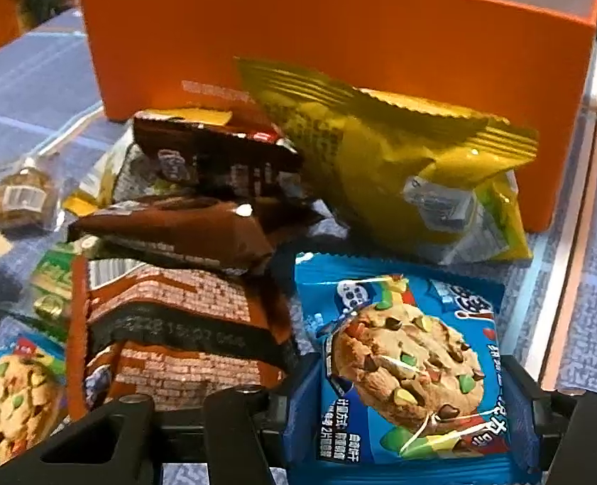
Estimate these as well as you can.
What is the direct line distance between the orange box at column 333, row 33 and the gold bag at column 404, row 168? Roughly is fine. Spell it out. Answer: nine centimetres
i need the depth for the orange box at column 333, row 33
Roughly is fine. Spell it out. Answer: twenty-one centimetres
What is the direct line distance between the blue cookie packet at column 404, row 367 and the point at column 590, row 475? Roughly is fine. Spell it out. Answer: seven centimetres
I want to know how far the point at column 334, row 475 is from the point at column 414, row 275. Roughly is fine. Spell it out. Answer: six centimetres
how far away is the blue cookie packet at column 404, row 367 from the camera in this shot
Roughly is fine. Spell it out. Answer: twelve centimetres
